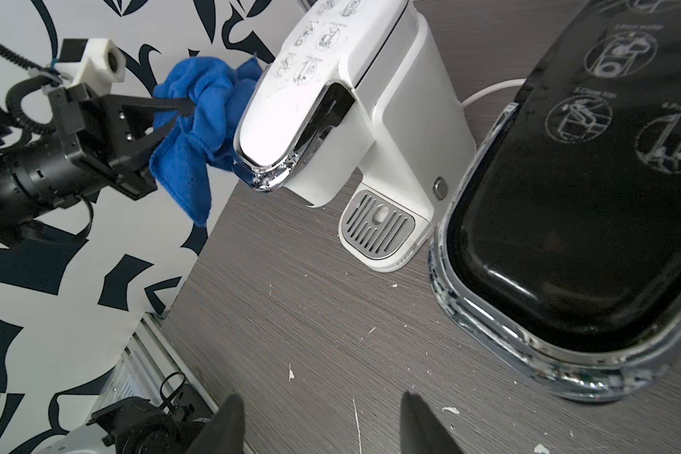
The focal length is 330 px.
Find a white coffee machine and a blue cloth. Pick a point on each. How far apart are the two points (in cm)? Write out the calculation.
White coffee machine: pixel (353, 103), depth ~ 26.1 cm
Blue cloth: pixel (202, 78), depth ~ 30.9 cm
Offset across the image ~ 14.2 cm
Depth offset = 30.9 - 26.1 = 4.8 cm
Distance = sqrt(offset across the image**2 + depth offset**2) = sqrt(14.2**2 + 4.8**2) = 15.0 cm
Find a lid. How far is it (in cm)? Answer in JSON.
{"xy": [333, 43], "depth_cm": 26.1}
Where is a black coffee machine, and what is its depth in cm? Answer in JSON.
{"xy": [639, 181], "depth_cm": 11.9}
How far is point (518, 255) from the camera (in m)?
0.14
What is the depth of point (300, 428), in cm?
41.0
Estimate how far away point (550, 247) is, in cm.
12.9
